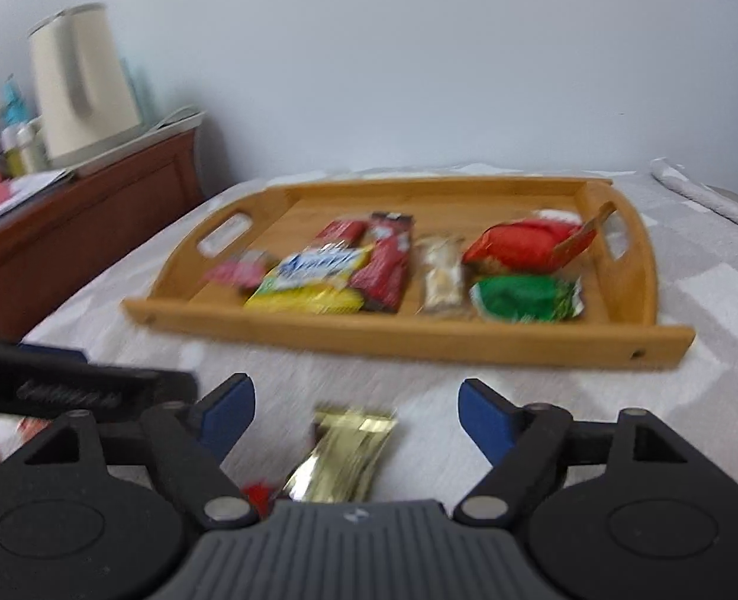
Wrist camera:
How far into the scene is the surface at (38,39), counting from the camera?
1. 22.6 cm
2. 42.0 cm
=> 2
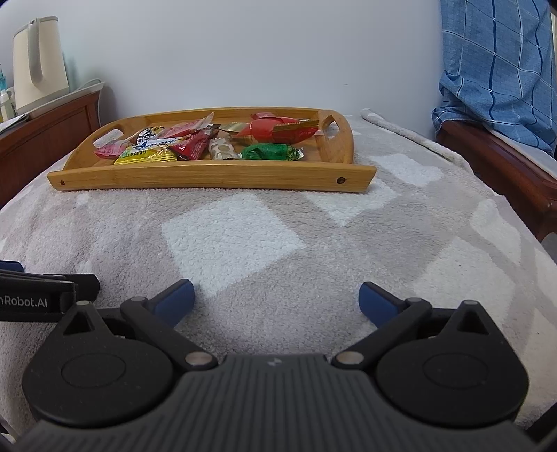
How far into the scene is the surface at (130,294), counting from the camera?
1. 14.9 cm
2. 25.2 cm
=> 1
